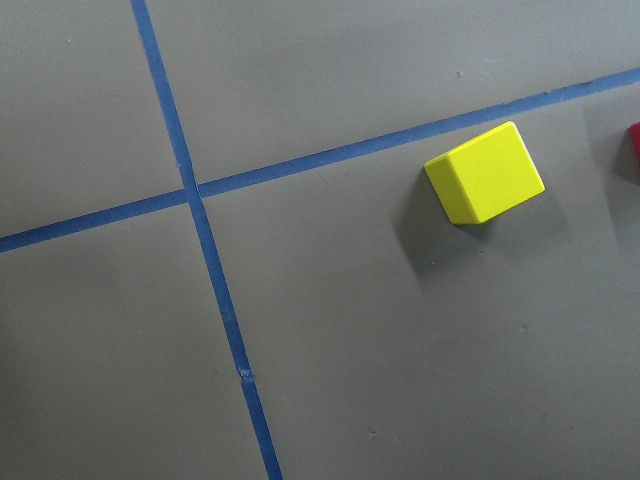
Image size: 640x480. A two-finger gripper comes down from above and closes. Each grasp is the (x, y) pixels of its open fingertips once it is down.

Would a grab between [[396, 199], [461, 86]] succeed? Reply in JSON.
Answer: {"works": false, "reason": "slips"}

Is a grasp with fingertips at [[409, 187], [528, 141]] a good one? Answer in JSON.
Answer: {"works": true}

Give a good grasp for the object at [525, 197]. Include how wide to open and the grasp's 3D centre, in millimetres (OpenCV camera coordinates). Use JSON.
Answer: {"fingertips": [[442, 128], [520, 219]], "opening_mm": 83, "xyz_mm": [110, -47, 318]}

